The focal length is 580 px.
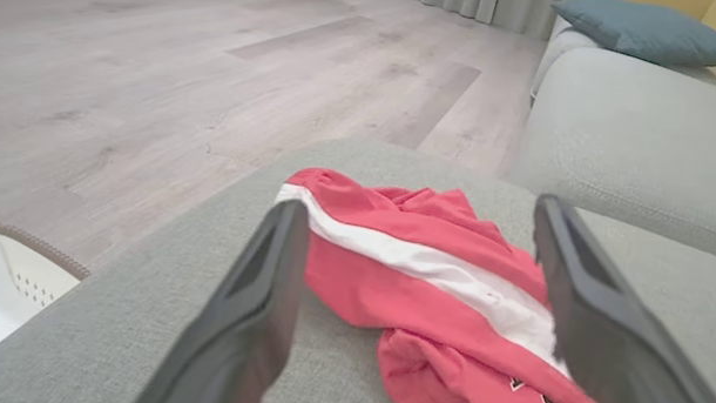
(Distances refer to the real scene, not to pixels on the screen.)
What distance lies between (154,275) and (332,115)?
4.220 feet

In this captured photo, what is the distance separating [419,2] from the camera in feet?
12.39

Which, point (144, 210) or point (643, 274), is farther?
point (144, 210)

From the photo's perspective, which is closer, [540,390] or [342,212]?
[540,390]

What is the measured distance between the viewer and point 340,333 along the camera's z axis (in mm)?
316

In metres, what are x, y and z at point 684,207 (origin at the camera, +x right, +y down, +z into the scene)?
(0.406, 0.008, 0.677)

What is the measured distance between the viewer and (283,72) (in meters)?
1.83

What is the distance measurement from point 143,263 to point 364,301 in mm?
145

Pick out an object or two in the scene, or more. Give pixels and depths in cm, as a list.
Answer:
- blue-grey pillow (652, 34): 161.4 cm

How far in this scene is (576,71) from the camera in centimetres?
125.5

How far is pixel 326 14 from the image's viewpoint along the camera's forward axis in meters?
2.77

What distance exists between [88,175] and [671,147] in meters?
0.99

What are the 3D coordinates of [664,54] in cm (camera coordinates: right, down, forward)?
(91.1, -43.6, 159.7)

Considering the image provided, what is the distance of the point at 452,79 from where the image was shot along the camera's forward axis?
225.7 cm

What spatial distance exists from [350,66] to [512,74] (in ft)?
3.04

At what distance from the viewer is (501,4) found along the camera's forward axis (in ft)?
12.16

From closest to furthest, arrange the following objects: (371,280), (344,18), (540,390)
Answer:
(540,390) < (371,280) < (344,18)

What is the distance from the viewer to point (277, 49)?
6.663 feet
